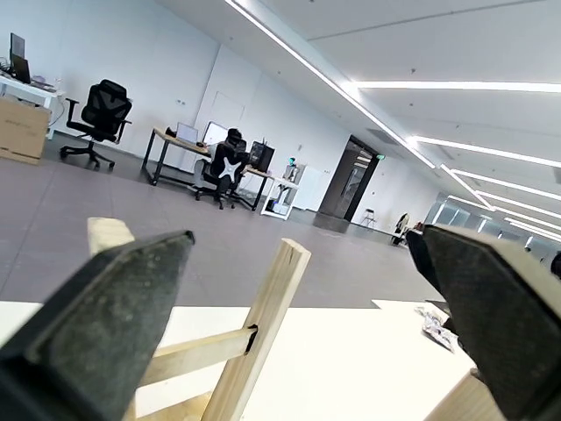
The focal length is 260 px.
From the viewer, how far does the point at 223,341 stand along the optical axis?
0.641ft

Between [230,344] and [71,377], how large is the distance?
17.0 cm

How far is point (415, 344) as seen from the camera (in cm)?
73.1

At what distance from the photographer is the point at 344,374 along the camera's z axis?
1.577ft

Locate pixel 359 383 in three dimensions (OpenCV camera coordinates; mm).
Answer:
(112, 285, 475)

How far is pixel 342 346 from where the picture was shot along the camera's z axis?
556 millimetres

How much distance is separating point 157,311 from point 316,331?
1.764 ft

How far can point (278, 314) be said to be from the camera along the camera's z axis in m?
0.217

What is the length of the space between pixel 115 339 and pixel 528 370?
0.083 m

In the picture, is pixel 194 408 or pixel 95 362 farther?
pixel 194 408

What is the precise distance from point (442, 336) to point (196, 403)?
31.99 inches

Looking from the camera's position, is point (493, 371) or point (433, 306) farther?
point (433, 306)

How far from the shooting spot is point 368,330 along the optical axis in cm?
68.1

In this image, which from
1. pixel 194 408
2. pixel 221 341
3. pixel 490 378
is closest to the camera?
pixel 490 378

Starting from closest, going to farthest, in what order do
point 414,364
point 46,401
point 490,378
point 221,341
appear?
point 46,401, point 490,378, point 221,341, point 414,364

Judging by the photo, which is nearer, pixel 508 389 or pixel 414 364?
pixel 508 389

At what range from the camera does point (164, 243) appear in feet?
0.238

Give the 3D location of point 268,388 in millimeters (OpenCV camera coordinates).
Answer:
(-40, 231, 375)

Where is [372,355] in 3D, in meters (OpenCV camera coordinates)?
(0.165, 0.286, 0.579)

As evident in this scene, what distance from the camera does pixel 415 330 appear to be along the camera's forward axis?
82.5cm

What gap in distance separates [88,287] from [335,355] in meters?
0.541

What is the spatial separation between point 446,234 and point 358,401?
1.503 ft

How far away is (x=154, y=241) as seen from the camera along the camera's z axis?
70mm
